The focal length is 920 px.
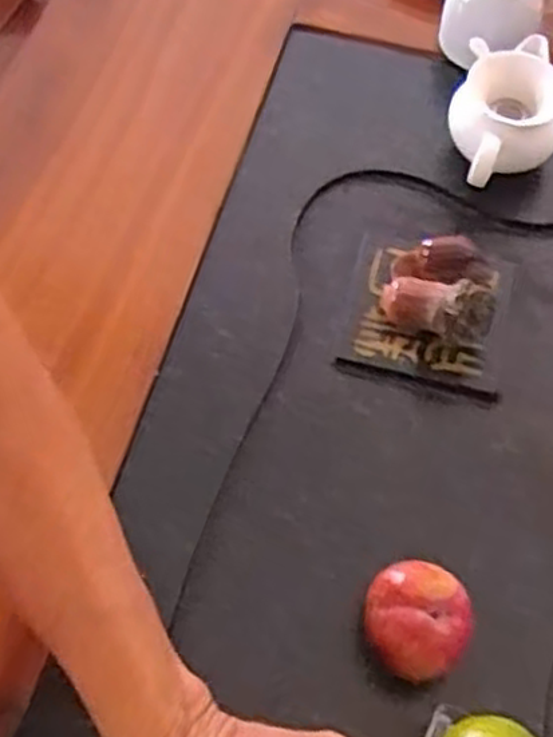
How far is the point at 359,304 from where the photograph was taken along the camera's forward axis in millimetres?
591

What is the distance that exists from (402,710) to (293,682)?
57 millimetres

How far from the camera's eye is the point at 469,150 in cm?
63.5

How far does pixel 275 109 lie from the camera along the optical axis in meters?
0.676

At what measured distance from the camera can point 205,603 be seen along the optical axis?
1.682 ft

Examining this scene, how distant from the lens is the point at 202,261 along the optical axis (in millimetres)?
610

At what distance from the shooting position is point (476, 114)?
610 millimetres

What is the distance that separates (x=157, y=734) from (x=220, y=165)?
402mm

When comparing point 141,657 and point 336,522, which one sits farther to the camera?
point 336,522

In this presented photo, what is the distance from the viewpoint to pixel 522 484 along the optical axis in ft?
1.786

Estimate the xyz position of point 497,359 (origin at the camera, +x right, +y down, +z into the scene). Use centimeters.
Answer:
(14.1, -0.6, 58.3)

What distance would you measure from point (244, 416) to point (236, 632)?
0.119 m

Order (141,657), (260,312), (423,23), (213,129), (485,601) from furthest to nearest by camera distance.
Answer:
(423,23)
(213,129)
(260,312)
(485,601)
(141,657)

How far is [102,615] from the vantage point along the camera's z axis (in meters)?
0.387

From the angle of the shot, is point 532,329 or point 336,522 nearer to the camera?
point 336,522

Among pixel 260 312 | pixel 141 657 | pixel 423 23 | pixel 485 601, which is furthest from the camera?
pixel 423 23

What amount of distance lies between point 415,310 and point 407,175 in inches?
5.26

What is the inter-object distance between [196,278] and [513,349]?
210mm

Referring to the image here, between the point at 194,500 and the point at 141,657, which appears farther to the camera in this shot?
the point at 194,500

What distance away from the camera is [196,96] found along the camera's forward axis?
69.3 centimetres

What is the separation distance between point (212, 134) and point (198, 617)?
345mm

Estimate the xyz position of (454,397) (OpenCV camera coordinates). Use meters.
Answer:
(0.110, 0.018, 0.568)

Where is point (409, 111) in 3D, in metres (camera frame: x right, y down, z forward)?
(0.100, -0.195, 0.678)
